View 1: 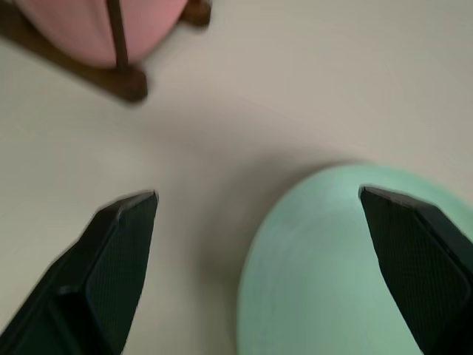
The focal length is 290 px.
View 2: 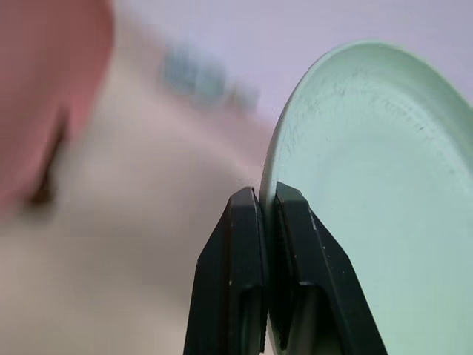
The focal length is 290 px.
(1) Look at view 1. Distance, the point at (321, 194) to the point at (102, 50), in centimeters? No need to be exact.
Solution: 17
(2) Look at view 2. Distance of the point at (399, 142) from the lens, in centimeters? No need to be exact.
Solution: 17
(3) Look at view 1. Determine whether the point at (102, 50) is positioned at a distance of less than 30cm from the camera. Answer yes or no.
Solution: yes
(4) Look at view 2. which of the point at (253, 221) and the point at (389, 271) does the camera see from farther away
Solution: point at (389, 271)
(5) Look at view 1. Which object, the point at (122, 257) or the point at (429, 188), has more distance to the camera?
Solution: point at (429, 188)
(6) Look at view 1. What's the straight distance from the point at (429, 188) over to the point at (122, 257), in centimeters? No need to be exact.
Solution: 22
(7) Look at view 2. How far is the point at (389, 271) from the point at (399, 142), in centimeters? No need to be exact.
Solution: 7
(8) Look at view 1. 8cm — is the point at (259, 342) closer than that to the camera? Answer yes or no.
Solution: no
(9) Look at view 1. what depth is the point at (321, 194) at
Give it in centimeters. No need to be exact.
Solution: 20
